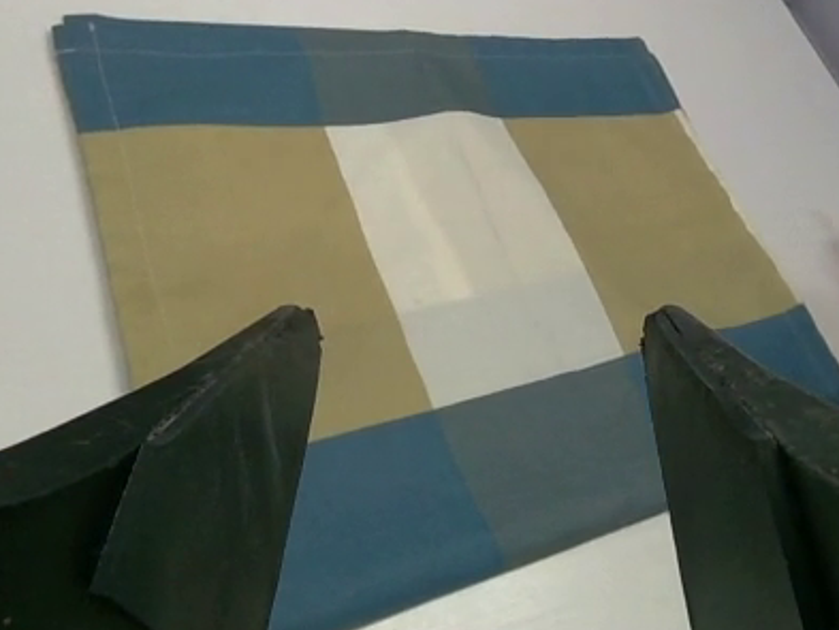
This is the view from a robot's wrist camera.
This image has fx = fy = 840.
the cloth at 481,208 forward distance from tips along the gripper's pointing direction (centimeters): 26.8
